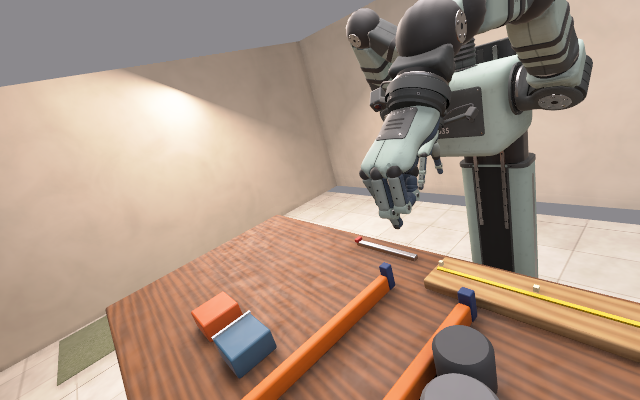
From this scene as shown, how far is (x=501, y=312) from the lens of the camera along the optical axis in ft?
1.755

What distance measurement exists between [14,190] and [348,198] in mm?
2821

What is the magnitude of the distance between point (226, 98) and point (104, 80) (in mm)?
988

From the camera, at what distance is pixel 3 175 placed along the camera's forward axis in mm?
2046

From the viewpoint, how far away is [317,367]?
0.542 meters

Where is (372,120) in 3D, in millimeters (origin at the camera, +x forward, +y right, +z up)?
(3148, 551, 835)

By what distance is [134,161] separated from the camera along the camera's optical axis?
2526mm

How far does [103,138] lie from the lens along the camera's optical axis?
237.8 cm

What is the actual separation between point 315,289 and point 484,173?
69.2cm

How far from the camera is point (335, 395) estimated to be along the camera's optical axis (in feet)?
1.588

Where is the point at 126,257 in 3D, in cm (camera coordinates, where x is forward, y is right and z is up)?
(255.3, -164.8, -49.0)

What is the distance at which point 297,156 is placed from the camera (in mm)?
3583

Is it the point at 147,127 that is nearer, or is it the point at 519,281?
the point at 519,281

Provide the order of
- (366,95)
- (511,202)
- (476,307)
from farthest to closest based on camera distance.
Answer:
1. (366,95)
2. (511,202)
3. (476,307)

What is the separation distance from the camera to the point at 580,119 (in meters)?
1.923

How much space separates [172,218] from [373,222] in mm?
1845

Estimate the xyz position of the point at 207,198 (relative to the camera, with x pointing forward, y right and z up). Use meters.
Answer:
(2.945, -1.105, 0.015)

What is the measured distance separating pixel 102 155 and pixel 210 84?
1.122 m

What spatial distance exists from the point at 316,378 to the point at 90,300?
8.843ft

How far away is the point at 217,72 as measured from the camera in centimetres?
289.6

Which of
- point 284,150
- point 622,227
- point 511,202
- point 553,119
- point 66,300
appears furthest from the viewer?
point 284,150

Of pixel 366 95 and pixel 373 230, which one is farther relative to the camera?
pixel 366 95

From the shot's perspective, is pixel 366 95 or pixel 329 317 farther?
pixel 366 95
